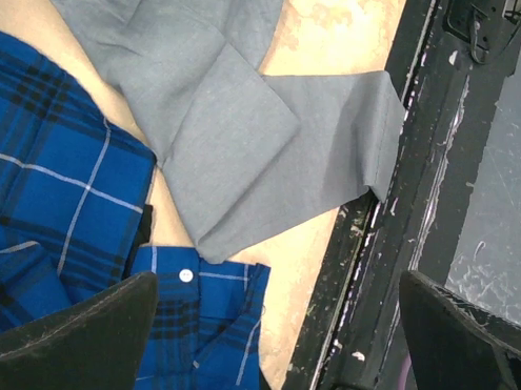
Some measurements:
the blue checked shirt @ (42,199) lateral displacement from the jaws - Left 7.5 inches.
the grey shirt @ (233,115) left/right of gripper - Left.
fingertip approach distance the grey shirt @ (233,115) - 9.0 inches.
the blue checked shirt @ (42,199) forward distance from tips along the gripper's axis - 5.4 inches.
